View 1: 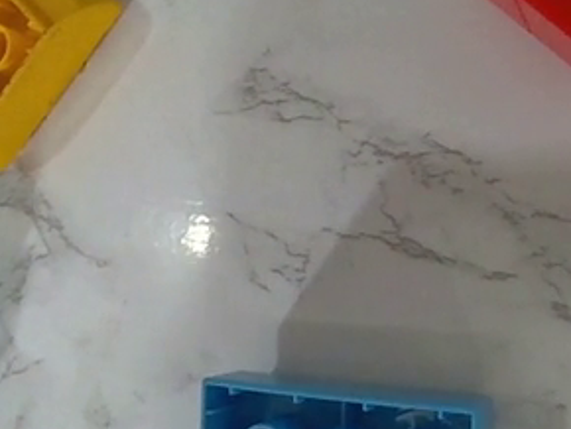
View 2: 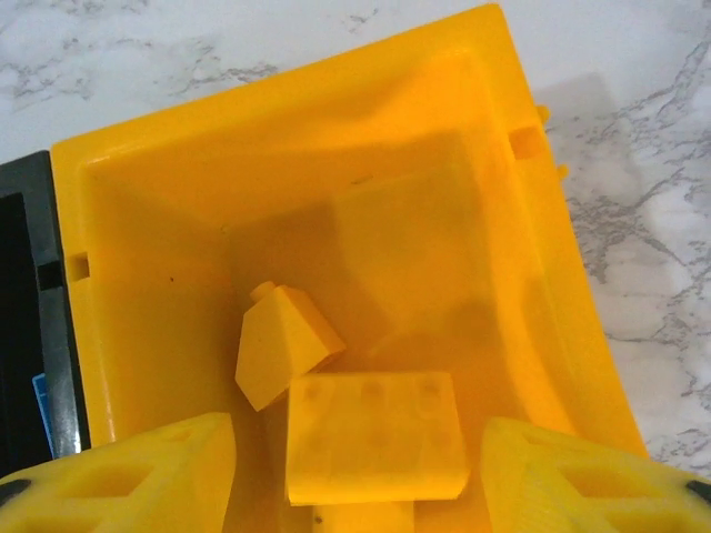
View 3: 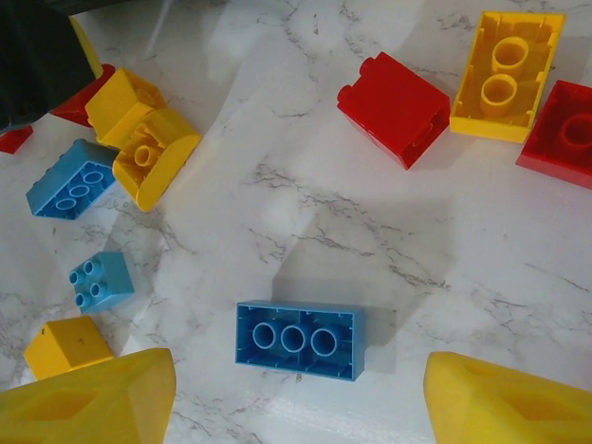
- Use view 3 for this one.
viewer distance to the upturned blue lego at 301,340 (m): 0.187
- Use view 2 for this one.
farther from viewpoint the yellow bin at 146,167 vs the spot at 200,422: yellow bin at 146,167
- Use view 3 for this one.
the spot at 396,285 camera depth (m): 0.186
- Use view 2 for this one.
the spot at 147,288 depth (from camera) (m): 0.126
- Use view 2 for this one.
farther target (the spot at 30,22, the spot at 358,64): spot at 30,22
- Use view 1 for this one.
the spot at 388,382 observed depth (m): 0.187
